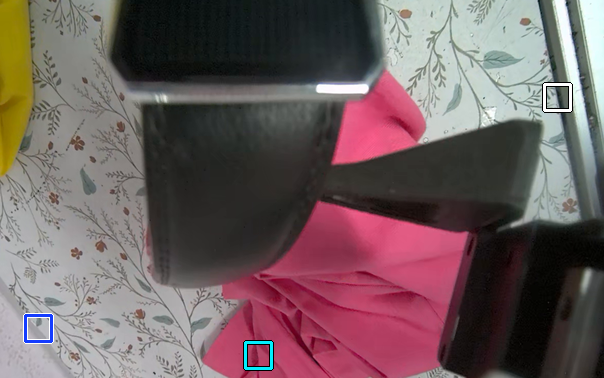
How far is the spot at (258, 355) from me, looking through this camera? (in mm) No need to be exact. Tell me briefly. That's 447 mm.
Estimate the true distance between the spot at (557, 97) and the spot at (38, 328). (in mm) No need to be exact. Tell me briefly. About 708 mm.
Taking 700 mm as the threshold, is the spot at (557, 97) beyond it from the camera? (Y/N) N
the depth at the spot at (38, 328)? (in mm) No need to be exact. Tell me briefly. 458 mm from the camera.
